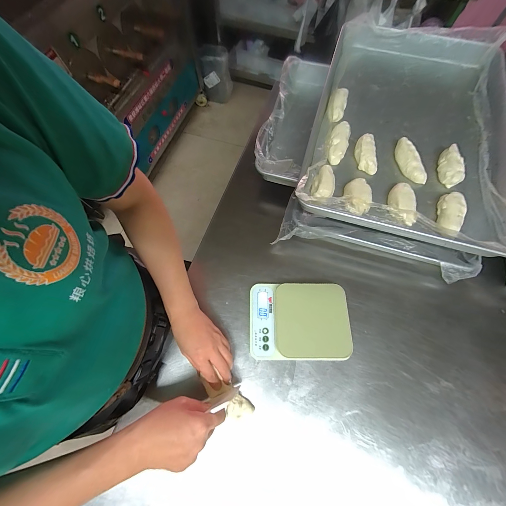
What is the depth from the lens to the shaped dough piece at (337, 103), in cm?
54.3
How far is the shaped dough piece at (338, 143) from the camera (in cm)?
50.7
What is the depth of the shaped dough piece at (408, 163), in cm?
49.2
